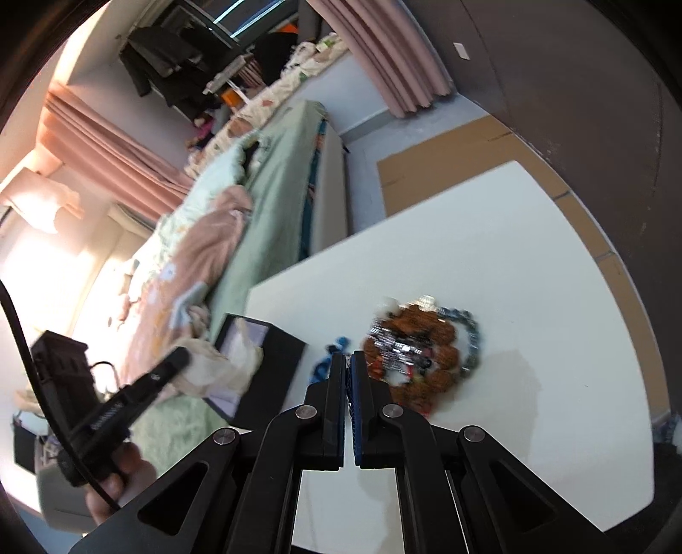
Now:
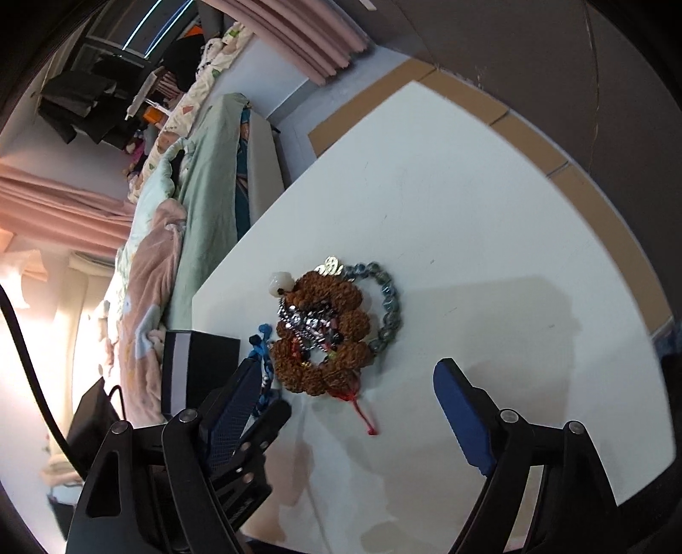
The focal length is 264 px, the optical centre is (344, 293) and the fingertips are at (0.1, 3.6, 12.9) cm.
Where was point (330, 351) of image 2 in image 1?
[415, 374]
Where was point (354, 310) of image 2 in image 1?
[448, 345]
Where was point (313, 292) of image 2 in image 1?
[416, 322]
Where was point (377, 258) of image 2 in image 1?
[468, 308]
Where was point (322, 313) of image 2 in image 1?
[413, 342]
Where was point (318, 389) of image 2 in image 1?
[402, 403]
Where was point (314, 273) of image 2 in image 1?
[417, 307]
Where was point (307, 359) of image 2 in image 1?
[384, 376]
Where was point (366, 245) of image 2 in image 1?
[455, 292]
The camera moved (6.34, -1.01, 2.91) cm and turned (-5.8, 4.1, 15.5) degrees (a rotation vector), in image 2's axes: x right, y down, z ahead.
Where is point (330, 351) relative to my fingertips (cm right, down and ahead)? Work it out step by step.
Match in image 1: (415, 374)
Lens distortion: too large to triangulate
Depth by eye ≈ 17.0 cm
Right of the camera = (x − centre x) × depth / focal length = (330 − 344) × 17.0 / 264 = -0.9 cm
Down from the camera = (y − centre y) × depth / focal length = (351 − 293) × 17.0 / 264 = 3.7 cm
Offset = (right, down, depth) − fingertips = (-0.9, 3.7, 17.0) − (0.1, 3.6, 12.9) = (-1.0, 0.1, 4.1) cm
Would the fingertips close on that exact spot? no
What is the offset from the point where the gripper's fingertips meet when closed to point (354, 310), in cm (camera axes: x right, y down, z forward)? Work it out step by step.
Match in image 1: (448, 345)
Lens distortion: too large to triangulate
Depth by eye ≈ 16.0 cm
Right of the camera = (x − centre x) × depth / focal length = (354 − 344) × 16.0 / 264 = 0.6 cm
Down from the camera = (y − centre y) × depth / focal length = (310 − 293) × 16.0 / 264 = 1.0 cm
Offset = (right, down, depth) − fingertips = (0.6, 1.0, 16.0) − (0.1, 3.6, 12.9) = (0.5, -2.6, 3.1) cm
Would the fingertips close on that exact spot? no
